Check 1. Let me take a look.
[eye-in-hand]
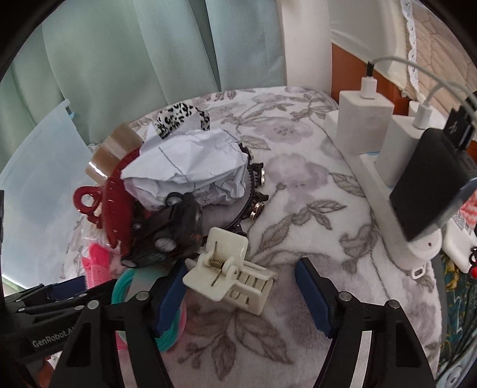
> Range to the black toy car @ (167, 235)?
0.08 meters
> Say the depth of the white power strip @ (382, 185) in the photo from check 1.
0.11 meters
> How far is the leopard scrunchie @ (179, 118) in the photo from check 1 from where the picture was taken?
0.16 meters
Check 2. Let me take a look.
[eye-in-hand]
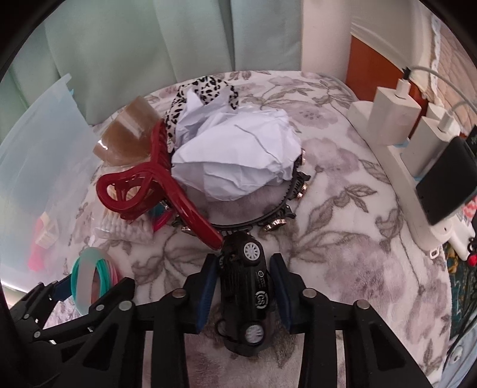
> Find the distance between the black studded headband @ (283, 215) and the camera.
0.13 meters
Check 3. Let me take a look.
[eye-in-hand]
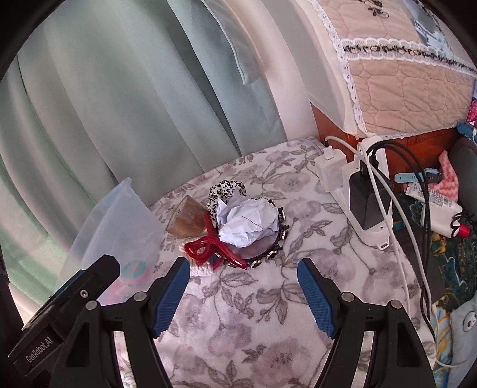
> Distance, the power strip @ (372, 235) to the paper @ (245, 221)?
0.16 meters
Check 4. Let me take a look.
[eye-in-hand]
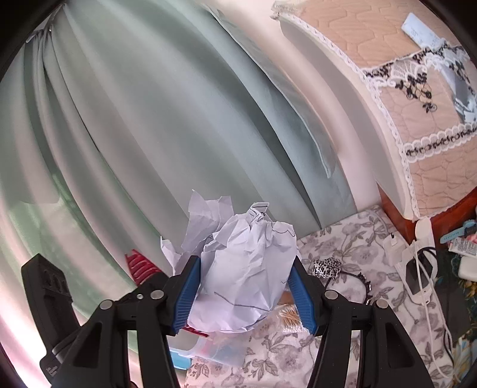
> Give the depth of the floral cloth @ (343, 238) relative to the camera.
0.46 meters
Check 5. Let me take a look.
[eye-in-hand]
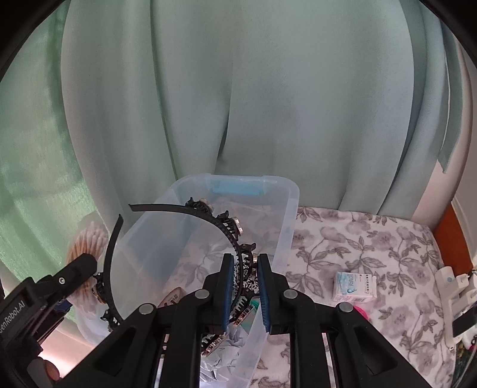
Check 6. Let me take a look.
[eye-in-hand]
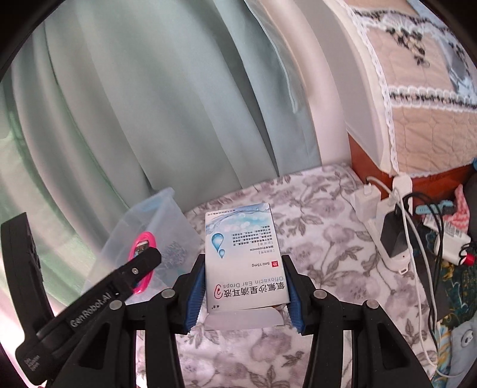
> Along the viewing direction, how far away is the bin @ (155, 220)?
0.32 meters
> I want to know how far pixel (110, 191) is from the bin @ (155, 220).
0.29 meters
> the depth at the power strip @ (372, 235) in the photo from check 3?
0.18 meters
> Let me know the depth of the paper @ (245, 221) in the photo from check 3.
0.23 meters
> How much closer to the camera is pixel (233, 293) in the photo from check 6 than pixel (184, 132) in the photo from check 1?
0.05 meters
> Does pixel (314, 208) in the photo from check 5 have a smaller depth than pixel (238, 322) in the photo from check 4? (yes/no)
No
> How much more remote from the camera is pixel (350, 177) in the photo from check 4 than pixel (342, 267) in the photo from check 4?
0.06 meters
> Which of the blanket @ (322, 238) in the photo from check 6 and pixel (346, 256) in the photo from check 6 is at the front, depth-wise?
Pixel (346, 256) in the photo from check 6
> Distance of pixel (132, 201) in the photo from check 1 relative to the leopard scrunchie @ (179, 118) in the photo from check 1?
0.10 meters
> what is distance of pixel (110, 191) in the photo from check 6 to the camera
0.46 meters
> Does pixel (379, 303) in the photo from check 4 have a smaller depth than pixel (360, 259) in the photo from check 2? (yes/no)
Yes
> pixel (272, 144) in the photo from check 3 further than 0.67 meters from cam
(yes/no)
No
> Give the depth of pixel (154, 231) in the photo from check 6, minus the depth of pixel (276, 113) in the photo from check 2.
0.20 meters
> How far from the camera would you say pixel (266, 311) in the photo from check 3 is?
0.20 meters
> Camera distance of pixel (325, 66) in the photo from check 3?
0.18 meters
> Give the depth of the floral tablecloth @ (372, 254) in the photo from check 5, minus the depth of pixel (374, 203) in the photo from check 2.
0.18 meters
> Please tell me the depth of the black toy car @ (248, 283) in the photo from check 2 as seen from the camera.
0.09 meters
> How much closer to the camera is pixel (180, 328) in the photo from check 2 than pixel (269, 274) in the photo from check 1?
0.05 meters
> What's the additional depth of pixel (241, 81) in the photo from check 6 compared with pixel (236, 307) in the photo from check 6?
0.24 meters
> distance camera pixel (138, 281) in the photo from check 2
0.13 meters
